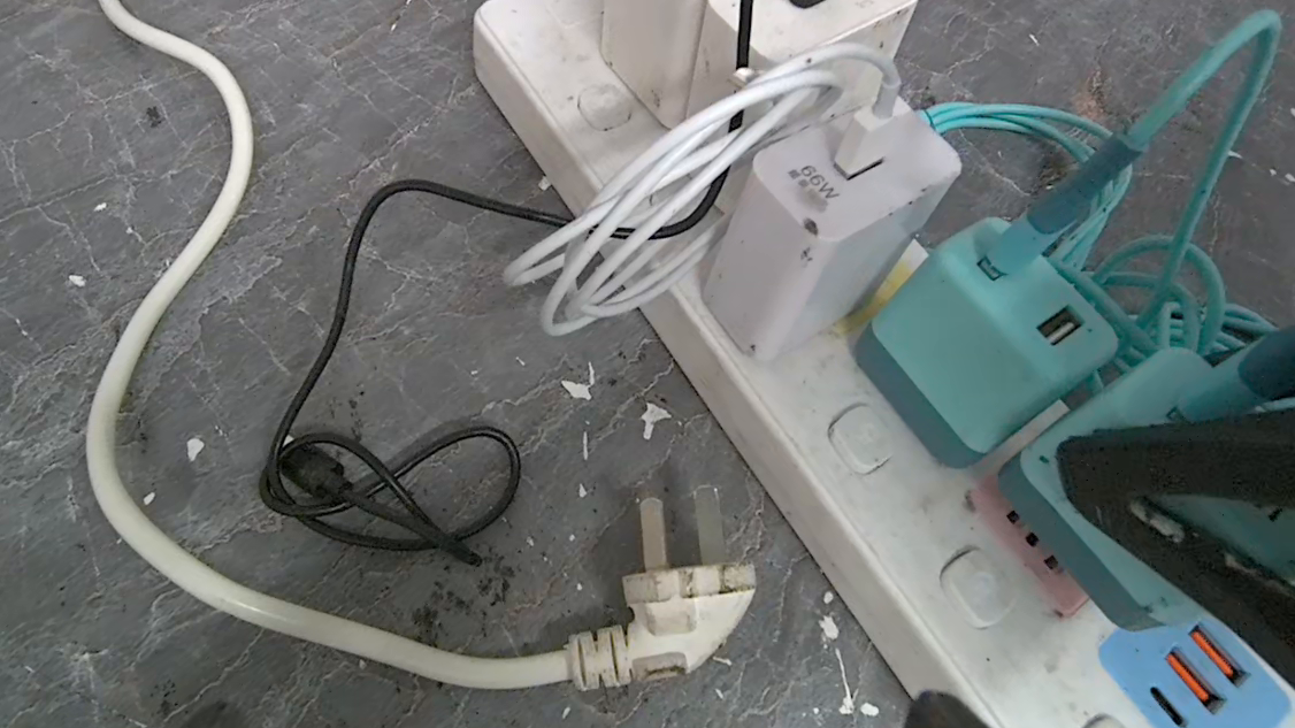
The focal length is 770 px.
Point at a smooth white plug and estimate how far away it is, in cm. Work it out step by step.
Position in the image: (690, 600)
Opposite edges: (626, 577), (730, 631)
Span in pixels = sqrt((730 - 626)**2 + (631 - 577)**2) = 117 px
True span ~ 2.9 cm
Distance = focal length * true span / span in pixels = 770 * 2.9 / 117 = 19.1 cm
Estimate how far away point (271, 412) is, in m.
0.23
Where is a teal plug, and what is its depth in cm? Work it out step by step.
Position in the image: (982, 342)
Opposite edges: (893, 406), (1060, 275)
Span in pixels = sqrt((1060 - 893)**2 + (406 - 275)**2) = 212 px
True span ~ 4.9 cm
Distance = focal length * true span / span in pixels = 770 * 4.9 / 212 = 17.8 cm
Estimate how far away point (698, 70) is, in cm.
21.7
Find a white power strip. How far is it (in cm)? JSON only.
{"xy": [966, 629], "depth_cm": 18.6}
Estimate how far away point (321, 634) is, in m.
0.19
